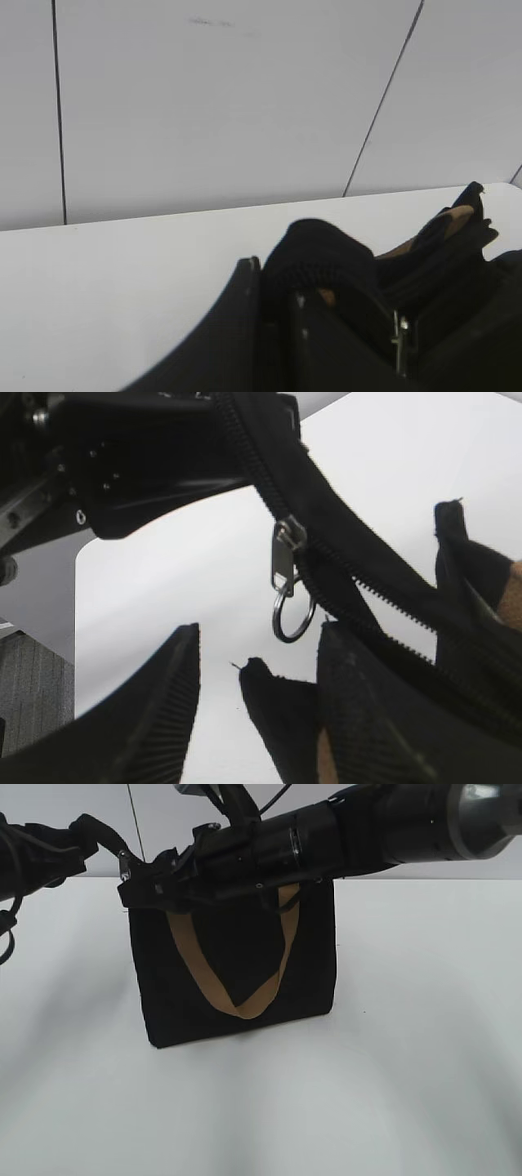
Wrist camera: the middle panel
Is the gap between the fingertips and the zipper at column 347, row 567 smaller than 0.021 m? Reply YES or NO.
NO.
